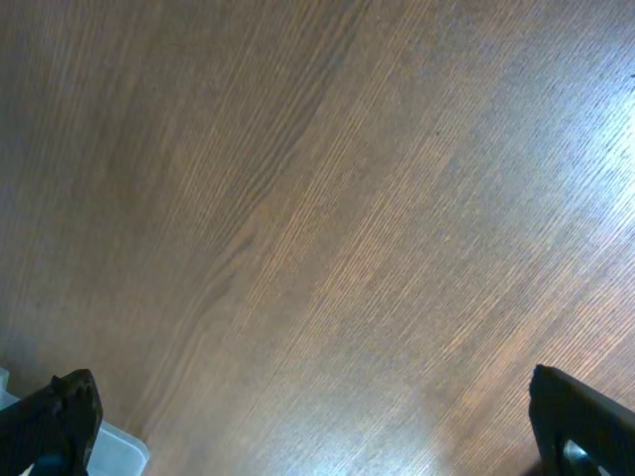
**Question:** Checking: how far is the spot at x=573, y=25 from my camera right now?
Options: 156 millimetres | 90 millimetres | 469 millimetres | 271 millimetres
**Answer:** 271 millimetres

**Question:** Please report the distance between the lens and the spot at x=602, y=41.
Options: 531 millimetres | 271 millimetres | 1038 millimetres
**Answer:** 271 millimetres

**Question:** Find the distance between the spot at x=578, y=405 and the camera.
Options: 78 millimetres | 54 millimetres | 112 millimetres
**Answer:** 78 millimetres

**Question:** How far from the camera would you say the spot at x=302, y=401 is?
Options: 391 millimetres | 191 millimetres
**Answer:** 391 millimetres

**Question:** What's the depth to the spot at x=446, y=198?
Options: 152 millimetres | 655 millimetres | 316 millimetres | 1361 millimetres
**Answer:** 316 millimetres

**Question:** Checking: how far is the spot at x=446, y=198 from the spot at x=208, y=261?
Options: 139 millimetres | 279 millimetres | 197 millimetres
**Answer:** 197 millimetres

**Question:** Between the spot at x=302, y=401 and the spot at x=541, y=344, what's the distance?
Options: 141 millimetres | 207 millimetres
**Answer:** 207 millimetres

